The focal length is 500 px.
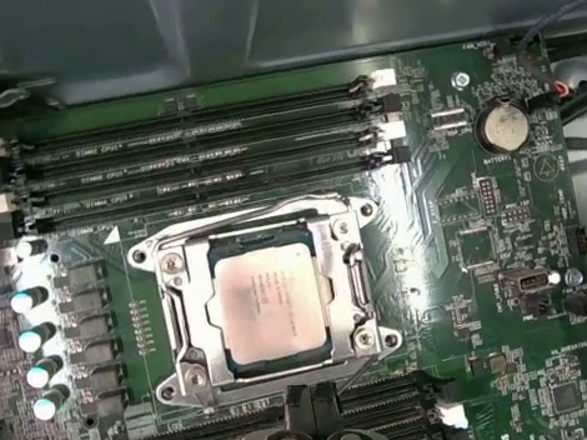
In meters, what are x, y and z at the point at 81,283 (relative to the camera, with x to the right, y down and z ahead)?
(-0.081, 0.024, 0.187)

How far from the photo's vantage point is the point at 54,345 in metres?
0.192

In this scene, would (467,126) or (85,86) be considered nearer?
(85,86)

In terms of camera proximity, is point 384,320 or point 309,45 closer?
point 309,45

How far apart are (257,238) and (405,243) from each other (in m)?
0.063

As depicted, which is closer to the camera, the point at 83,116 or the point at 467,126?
the point at 83,116

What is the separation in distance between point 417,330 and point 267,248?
2.94 inches

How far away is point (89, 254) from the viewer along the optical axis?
19.3 cm

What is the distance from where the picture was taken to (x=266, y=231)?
200 millimetres

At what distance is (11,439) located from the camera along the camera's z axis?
0.191 m

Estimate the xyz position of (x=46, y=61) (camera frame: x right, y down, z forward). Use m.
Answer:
(-0.077, -0.049, 0.150)

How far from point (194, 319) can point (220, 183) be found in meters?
0.055

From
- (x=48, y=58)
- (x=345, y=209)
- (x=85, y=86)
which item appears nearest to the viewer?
(x=48, y=58)

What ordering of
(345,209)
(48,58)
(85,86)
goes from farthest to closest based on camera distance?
(345,209) > (85,86) > (48,58)

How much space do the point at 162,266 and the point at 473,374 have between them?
0.460ft

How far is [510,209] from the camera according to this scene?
0.219 meters

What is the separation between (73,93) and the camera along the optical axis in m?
0.185

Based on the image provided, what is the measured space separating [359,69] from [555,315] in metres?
0.139

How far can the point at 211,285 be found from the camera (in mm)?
194

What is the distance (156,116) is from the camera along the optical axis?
19.6 cm

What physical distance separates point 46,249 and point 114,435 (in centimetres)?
7.9

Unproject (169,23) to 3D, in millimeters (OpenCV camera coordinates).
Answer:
(-35, -56, 138)

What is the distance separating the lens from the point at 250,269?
0.641ft
